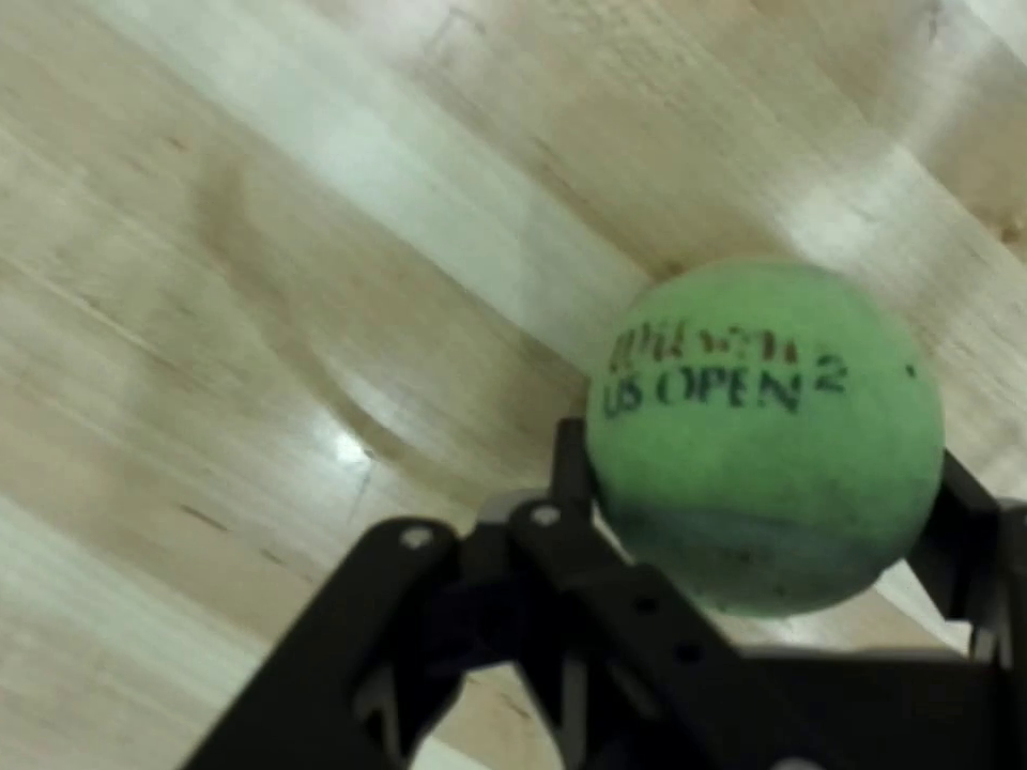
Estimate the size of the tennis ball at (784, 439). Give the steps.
True span ≈ 5.8 cm
Endpoints: (585, 439), (944, 439)
Span in pixels = 944 − 585 = 359 px
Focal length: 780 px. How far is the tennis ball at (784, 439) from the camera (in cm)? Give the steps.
Depth = focal length × true span / span in pixels = 780 × 5.8 / 359 = 12.6 cm
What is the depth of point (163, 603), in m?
0.197
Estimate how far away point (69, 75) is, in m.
0.152
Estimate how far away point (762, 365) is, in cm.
11.7
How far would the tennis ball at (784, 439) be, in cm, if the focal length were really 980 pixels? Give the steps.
Depth = focal length × true span / span in pixels = 980 × 5.8 / 359 = 15.8 cm
